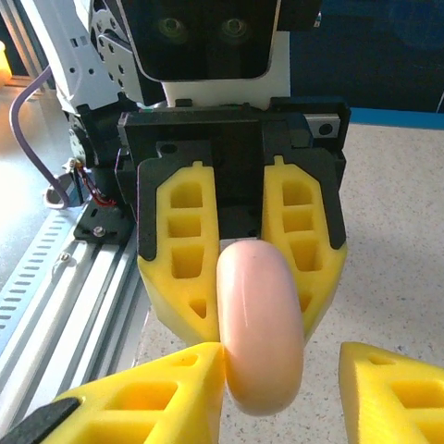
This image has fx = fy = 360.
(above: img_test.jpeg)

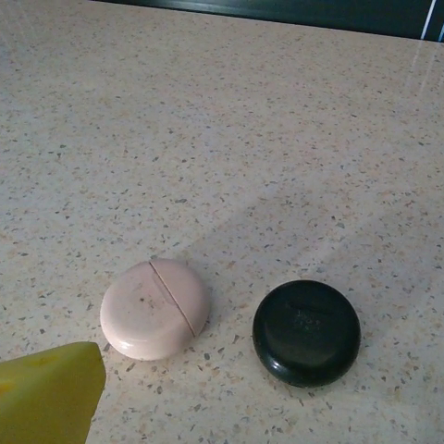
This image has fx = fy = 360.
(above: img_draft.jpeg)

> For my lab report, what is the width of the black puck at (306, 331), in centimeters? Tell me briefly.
Best guess: 4.7 cm.
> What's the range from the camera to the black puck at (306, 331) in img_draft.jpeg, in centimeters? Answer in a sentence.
It's roughly 15.6 cm from the lens.
